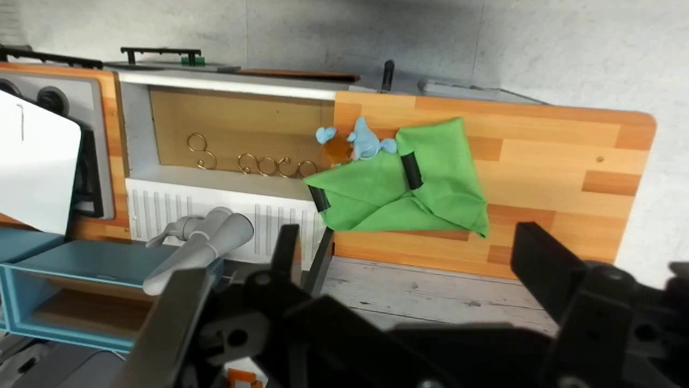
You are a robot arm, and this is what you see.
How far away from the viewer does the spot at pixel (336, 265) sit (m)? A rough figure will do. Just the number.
0.60
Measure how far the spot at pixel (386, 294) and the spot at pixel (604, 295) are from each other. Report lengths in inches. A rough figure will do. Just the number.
18
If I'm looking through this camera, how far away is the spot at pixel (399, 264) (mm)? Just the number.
611
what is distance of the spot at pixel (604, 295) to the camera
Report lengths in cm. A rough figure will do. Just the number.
10
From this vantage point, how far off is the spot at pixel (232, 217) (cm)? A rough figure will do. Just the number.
58
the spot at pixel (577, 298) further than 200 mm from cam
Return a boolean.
False
